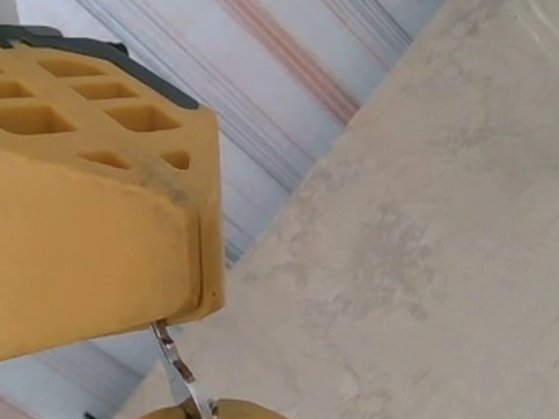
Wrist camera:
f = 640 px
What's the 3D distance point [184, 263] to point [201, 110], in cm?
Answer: 3.9
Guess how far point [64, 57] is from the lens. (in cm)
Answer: 11.5
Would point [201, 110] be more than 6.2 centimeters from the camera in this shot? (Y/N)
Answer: Y.
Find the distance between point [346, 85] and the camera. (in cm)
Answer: 78.2
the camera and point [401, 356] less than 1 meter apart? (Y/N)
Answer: Y.
